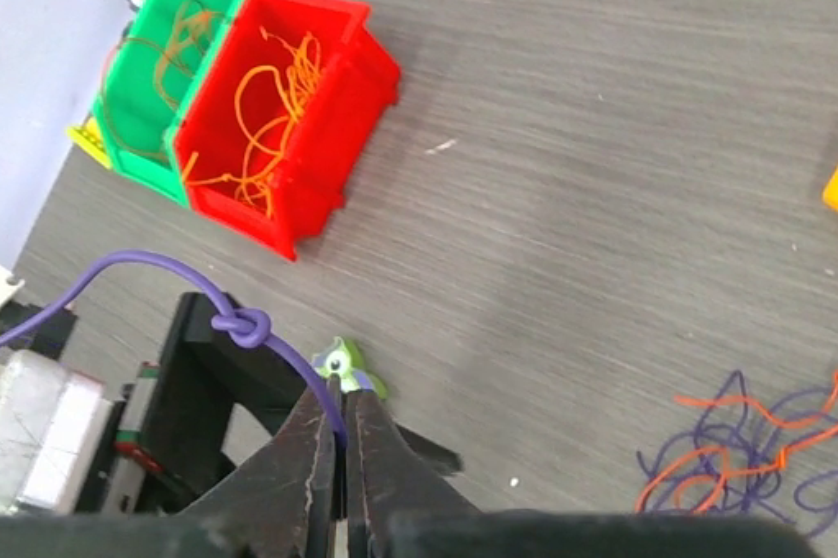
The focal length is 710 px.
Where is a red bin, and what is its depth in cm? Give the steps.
Pixel: (287, 13)
Opposite edges: (230, 225), (345, 0)
Apparent size = sqrt((345 - 230)^2 + (225 - 0)^2) = 253 px
Physical size: about 18.7 cm
Depth = focal length * physical size / apparent size = 710 * 18.7 / 253 = 52.5 cm
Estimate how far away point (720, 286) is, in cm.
39.7
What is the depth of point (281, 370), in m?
0.256
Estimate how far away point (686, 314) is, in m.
0.403
